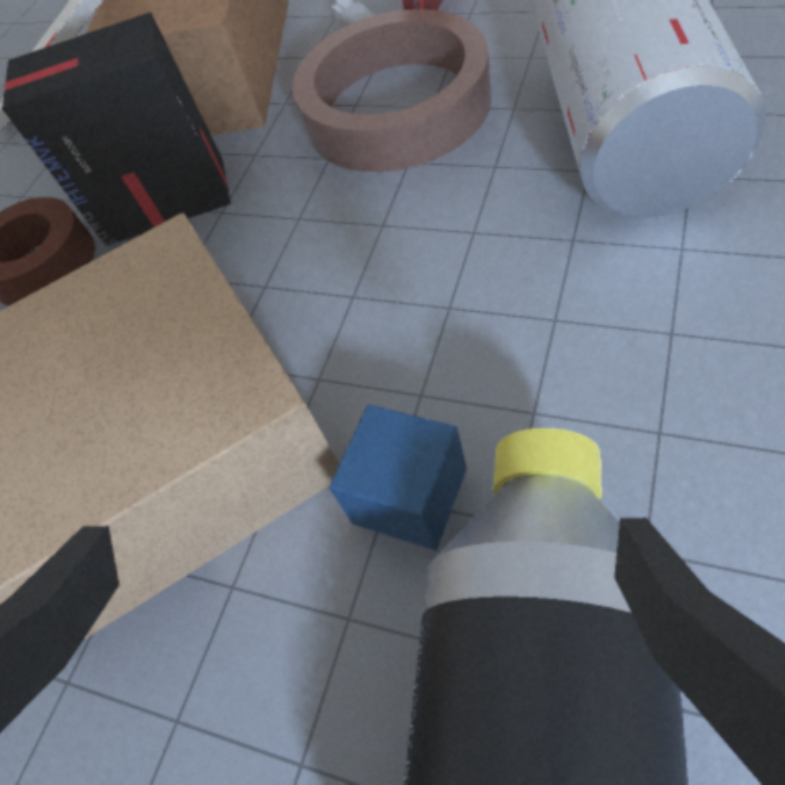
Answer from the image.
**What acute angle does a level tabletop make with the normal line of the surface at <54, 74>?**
approximately 90°

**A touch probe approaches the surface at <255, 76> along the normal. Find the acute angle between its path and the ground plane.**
approximately 0°

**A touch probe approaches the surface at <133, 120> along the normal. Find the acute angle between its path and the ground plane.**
approximately 0°

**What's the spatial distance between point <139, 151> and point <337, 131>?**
approximately 89 mm

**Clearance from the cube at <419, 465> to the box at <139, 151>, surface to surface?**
approximately 164 mm

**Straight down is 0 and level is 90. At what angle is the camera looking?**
approximately 35°

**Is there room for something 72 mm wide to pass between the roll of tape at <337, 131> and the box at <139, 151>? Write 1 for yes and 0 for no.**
0

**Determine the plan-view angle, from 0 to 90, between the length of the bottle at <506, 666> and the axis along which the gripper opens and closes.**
approximately 82°

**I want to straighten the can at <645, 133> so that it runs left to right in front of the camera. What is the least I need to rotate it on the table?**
approximately 88°

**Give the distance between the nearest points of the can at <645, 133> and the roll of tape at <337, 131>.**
approximately 25 mm

